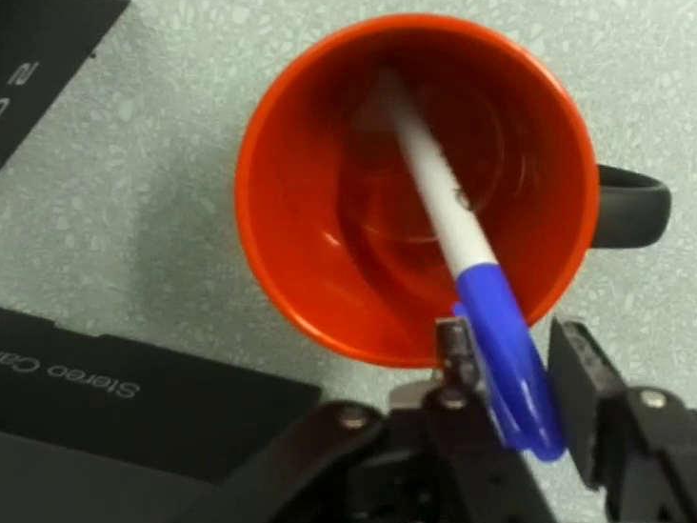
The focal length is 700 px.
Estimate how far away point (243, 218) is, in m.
0.172
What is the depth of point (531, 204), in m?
0.212
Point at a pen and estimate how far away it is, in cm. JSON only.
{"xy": [448, 212], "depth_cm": 18.6}
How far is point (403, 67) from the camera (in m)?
0.224
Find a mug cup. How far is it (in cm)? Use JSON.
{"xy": [303, 212], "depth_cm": 20.9}
